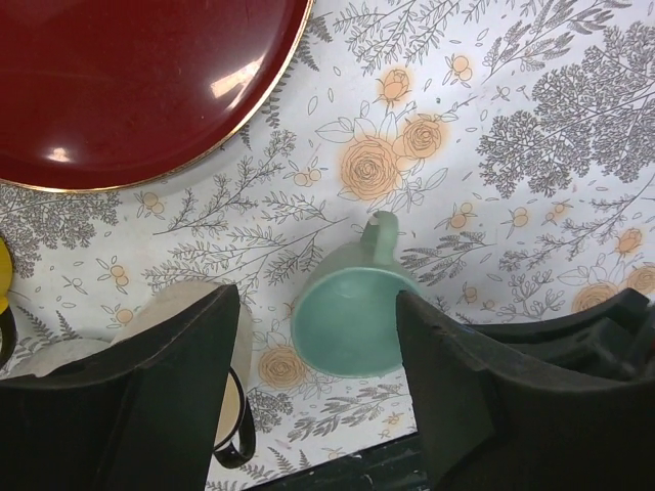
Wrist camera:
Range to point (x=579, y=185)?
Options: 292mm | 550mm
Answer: 292mm
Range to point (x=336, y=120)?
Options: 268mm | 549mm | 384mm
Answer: 268mm
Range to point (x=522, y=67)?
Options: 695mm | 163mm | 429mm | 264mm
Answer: 264mm
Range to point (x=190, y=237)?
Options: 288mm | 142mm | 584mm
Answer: 288mm
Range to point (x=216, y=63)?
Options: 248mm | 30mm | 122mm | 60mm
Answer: 248mm
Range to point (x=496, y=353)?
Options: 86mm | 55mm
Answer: 86mm
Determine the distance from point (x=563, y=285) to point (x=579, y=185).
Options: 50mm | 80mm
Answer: 80mm
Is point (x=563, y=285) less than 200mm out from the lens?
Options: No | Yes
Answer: No
